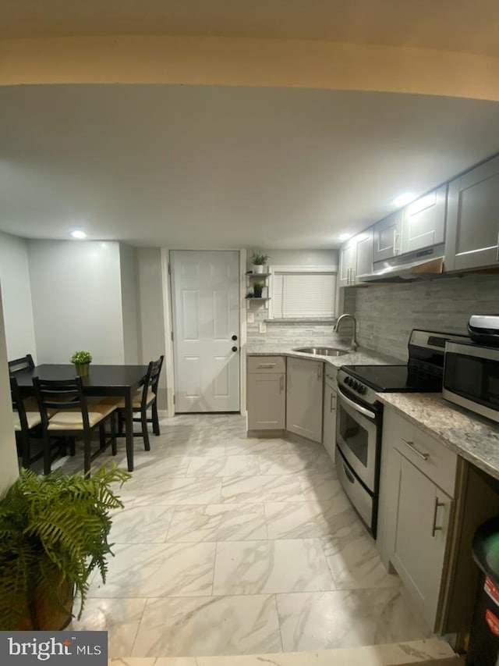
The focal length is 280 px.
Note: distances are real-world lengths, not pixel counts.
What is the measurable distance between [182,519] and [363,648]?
1.14 metres

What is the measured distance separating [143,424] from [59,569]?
5.21 feet

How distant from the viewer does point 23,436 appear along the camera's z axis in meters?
2.16

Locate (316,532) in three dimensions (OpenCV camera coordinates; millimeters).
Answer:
(415, 1228, 1710)

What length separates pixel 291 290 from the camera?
3.34 metres

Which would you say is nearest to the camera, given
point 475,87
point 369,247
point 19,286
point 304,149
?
point 475,87

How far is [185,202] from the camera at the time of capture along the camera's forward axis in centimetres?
179

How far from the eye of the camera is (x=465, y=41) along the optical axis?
844 millimetres

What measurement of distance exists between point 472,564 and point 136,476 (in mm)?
2176

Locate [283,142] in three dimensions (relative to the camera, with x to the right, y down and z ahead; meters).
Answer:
(0.13, -0.75, 1.10)

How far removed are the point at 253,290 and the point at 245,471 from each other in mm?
1912

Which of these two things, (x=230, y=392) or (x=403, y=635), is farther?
(x=230, y=392)

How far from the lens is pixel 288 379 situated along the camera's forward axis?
2.79 m

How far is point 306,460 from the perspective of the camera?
8.25 ft

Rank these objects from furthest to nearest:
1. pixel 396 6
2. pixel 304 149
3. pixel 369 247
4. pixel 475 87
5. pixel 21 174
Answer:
pixel 369 247
pixel 21 174
pixel 304 149
pixel 475 87
pixel 396 6

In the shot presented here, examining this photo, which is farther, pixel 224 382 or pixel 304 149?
pixel 224 382

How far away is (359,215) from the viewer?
204 centimetres

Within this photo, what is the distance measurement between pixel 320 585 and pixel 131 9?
2318 millimetres

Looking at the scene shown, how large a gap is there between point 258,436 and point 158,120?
8.93 ft

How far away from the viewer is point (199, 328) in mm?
3441

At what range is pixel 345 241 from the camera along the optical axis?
295 cm

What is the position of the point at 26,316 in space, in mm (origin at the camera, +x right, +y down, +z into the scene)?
(-2315, -170, 2881)

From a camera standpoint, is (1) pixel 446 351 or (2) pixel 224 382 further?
(2) pixel 224 382
